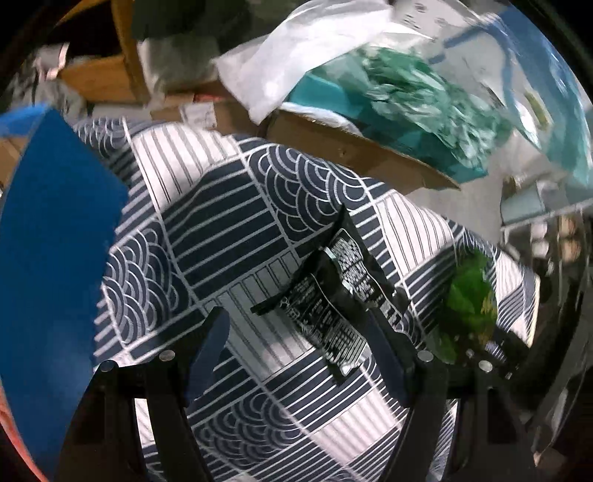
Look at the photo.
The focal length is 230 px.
Looking at this photo, is the spot at pixel (423, 214) farther from the camera than the black snack packet located at (333, 293)? Return a boolean.
True
how far away is the spot at pixel (457, 274) from the camera in this shot
164 millimetres or so.
the spot at pixel (146, 128) further than 63 millimetres from cam
Return a boolean.
True
please estimate depth for the spot at pixel (345, 333)
About 136 millimetres from the camera.
Check which of the spot at pixel (116, 334) and the spot at pixel (347, 383) is farther from the camera.
The spot at pixel (347, 383).
Depth to the spot at pixel (175, 99), please.
The spot at pixel (175, 99) sits about 423 millimetres away.
Measure how far the spot at pixel (345, 333) and the black snack packet located at (333, 293) are from each other.
Roughly 30 millimetres.
